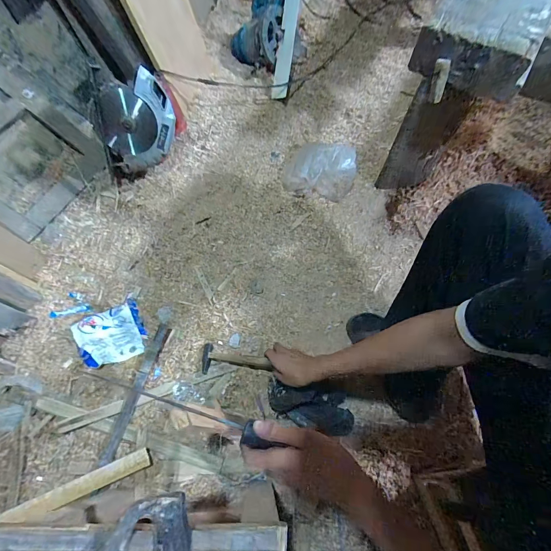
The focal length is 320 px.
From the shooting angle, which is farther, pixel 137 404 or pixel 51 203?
pixel 51 203

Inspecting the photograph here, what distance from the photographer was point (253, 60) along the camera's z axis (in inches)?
45.84

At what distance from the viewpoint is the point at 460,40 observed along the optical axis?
39.0 centimetres

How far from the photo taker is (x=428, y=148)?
791 mm

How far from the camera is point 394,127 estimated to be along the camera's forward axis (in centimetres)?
106.9

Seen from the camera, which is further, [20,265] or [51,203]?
[51,203]

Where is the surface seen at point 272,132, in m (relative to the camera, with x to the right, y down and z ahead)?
(-0.009, -0.460, 1.056)

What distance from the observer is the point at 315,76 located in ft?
3.853

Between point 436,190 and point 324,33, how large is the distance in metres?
0.860

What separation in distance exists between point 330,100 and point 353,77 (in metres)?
0.155

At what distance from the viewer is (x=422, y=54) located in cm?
40.9

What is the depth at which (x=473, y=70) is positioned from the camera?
0.403 metres

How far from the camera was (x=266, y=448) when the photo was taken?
35.6 centimetres

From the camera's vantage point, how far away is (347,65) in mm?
1222

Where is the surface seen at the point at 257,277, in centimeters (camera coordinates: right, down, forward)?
(-4.8, 0.8, 83.8)

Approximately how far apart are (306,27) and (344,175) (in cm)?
71.6

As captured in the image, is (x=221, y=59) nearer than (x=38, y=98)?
No

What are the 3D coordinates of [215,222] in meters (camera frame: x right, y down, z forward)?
(-0.170, -0.145, 0.902)

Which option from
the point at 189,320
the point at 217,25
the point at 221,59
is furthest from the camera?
the point at 217,25

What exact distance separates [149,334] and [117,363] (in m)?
0.099

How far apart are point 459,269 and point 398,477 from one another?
1.471ft

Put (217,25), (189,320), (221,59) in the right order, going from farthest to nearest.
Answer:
(217,25)
(221,59)
(189,320)

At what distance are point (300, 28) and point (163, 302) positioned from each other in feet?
3.681
